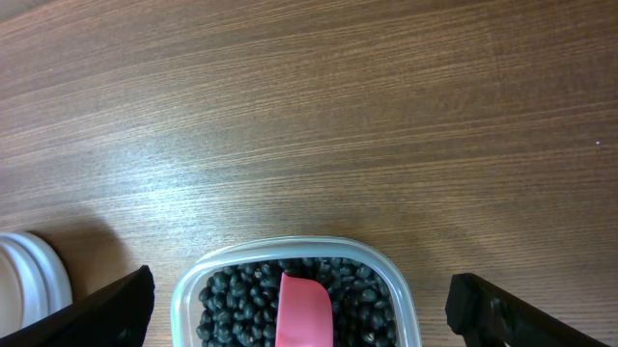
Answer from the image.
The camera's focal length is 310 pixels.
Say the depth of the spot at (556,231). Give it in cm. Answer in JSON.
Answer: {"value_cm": 22.1}
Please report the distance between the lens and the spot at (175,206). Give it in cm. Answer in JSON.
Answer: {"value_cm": 30.1}
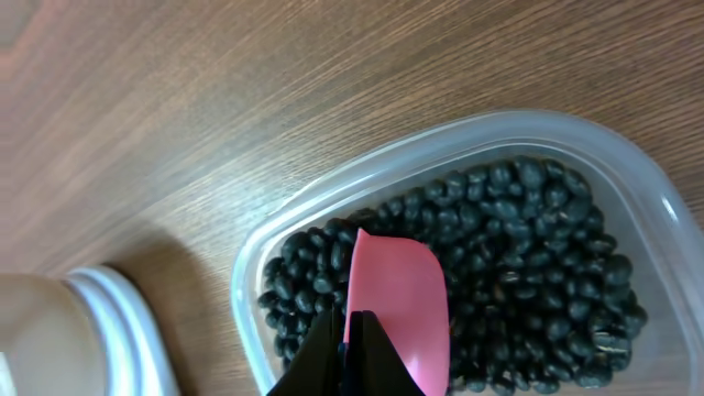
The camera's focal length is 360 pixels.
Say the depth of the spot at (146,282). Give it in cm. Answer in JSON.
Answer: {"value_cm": 30.8}
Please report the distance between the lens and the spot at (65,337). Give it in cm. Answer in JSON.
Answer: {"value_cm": 25.1}
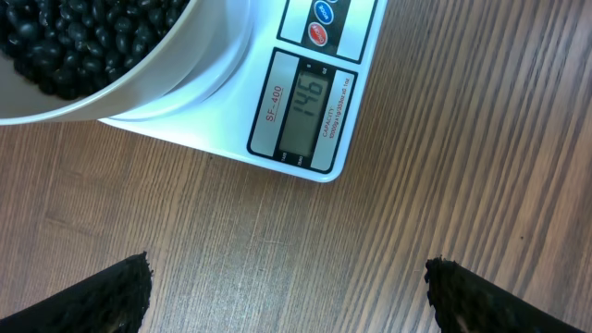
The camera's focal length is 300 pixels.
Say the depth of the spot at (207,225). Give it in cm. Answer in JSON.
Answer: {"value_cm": 20.7}
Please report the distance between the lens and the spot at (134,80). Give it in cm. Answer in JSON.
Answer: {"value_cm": 10.8}
